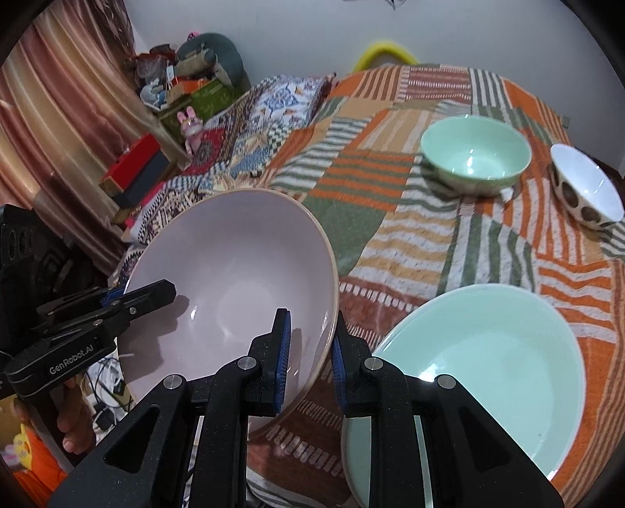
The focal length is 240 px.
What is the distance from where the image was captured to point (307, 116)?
23.19 inches

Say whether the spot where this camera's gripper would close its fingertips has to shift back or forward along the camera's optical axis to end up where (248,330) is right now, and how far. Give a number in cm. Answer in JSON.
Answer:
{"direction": "forward", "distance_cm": 3.3}

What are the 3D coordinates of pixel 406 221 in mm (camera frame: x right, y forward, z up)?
(105, 234, 40)

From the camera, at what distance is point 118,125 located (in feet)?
3.296

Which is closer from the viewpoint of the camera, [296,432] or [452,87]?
[296,432]

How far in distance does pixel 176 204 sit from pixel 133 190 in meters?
0.315

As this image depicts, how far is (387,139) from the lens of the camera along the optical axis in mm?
338

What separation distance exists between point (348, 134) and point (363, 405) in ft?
1.394

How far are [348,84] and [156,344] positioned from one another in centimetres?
75.8

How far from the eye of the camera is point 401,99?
1.556 feet

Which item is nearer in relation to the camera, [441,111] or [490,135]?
[490,135]

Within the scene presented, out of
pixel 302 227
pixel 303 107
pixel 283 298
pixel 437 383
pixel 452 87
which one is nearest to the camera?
pixel 437 383

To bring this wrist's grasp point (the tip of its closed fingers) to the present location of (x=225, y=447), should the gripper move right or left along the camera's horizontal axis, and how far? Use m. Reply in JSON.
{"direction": "left", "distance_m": 0.020}

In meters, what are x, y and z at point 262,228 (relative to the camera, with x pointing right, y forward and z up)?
(-0.029, 0.160, 0.022)

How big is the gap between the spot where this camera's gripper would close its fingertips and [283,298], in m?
0.035

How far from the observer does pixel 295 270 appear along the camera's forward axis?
0.489 ft

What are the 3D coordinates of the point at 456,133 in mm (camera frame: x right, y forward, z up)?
(204, 248, 171)

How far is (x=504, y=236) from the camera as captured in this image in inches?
6.64

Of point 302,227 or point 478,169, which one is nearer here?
point 302,227

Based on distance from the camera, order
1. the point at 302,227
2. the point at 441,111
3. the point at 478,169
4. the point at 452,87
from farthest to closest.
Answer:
the point at 452,87
the point at 441,111
the point at 478,169
the point at 302,227

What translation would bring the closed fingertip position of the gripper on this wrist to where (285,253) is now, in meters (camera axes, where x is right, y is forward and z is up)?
(-0.014, 0.025, 0.040)

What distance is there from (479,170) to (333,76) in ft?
2.273

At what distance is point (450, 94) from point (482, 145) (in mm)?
317

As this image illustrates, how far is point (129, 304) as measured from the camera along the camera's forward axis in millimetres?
122

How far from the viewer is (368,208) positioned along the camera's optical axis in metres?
0.270

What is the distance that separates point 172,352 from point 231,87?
1.601 metres

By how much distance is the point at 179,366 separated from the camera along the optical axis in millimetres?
145
